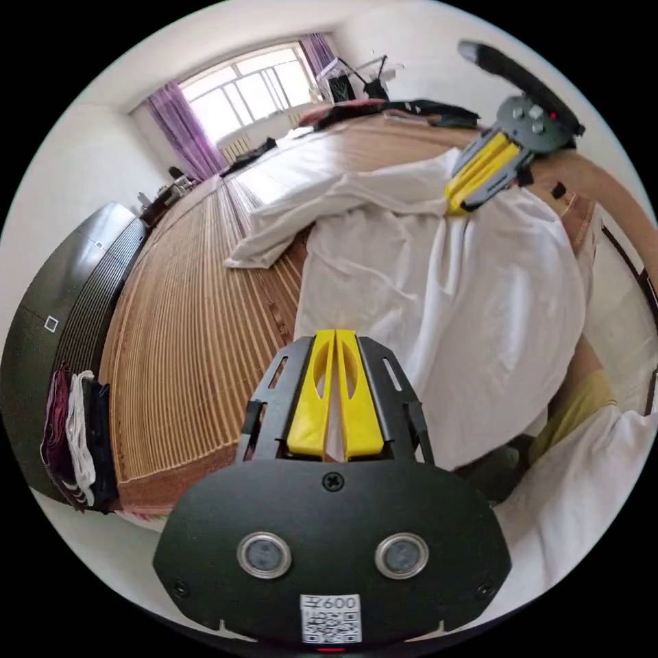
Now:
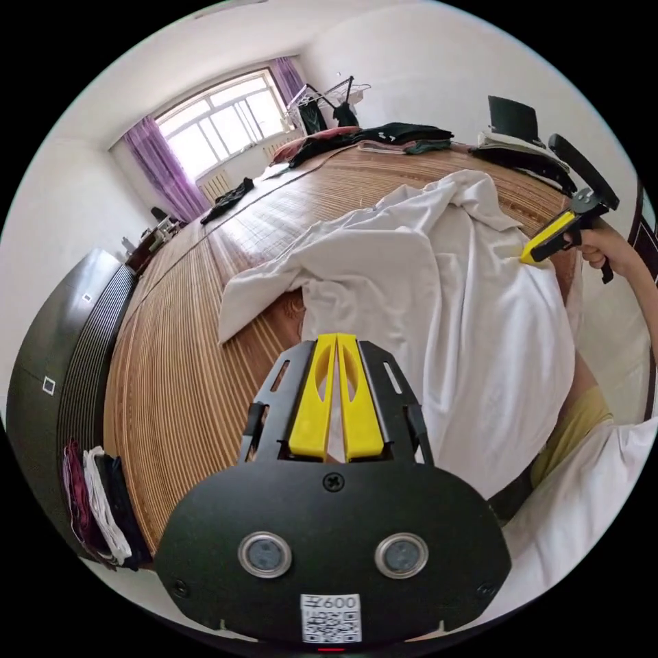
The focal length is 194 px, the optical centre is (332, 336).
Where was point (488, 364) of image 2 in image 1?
[497, 280]
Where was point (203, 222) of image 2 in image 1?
[221, 175]
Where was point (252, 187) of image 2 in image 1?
[275, 145]
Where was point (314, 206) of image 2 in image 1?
[337, 159]
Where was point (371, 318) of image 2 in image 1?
[381, 231]
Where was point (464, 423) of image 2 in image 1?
[474, 329]
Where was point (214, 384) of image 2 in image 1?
[214, 294]
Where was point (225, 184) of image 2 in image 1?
[246, 147]
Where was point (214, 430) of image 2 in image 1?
[204, 336]
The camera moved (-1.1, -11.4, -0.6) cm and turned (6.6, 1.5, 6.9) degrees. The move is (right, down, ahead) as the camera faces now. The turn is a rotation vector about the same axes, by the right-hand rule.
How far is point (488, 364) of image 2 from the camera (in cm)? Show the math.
Match in image 1: (497, 280)
Lens distortion: too large to triangulate
Depth by eye ~ 21.3 cm
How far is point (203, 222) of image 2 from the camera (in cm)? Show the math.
Match in image 1: (221, 175)
Lens distortion: too large to triangulate
Depth by eye ~ 105.5 cm
